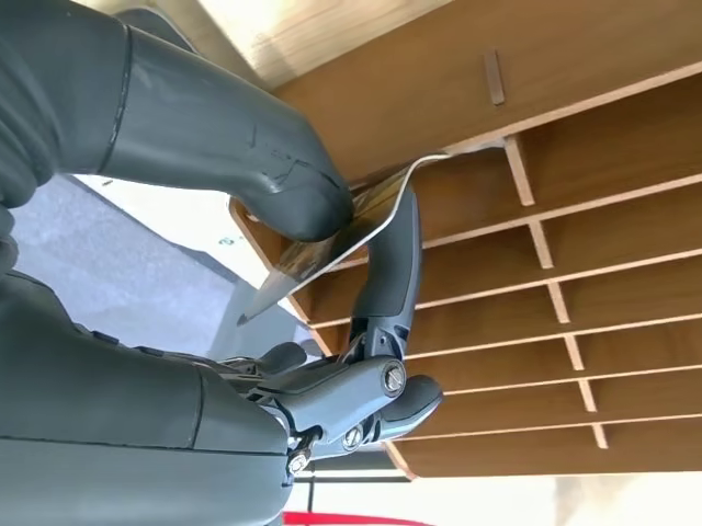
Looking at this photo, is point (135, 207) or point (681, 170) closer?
point (681, 170)

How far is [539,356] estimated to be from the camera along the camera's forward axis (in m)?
0.209

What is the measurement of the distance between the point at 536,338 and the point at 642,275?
0.046 meters

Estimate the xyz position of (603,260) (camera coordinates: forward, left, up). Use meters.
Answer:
(0.167, -0.089, 0.001)

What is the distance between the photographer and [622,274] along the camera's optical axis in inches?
7.32

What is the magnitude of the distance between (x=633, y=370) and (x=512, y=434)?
7.8 cm

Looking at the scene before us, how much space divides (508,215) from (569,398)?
0.106 m

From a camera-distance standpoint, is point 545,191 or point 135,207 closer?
point 545,191

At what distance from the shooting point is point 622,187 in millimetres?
150

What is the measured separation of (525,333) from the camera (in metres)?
0.192

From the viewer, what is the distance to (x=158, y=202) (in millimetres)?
222

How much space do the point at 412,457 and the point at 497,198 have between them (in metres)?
0.161

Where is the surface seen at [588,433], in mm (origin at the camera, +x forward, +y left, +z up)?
(230, -116, -83)

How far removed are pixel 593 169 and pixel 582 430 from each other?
0.140m

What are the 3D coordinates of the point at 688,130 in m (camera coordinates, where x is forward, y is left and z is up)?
(0.149, -0.105, 0.041)

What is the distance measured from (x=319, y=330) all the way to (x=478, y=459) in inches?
4.70

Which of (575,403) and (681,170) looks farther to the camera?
(575,403)

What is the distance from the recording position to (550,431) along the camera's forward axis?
0.238 meters

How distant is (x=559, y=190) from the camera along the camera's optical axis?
15.9 cm

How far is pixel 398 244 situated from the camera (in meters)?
0.135

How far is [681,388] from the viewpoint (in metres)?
0.201
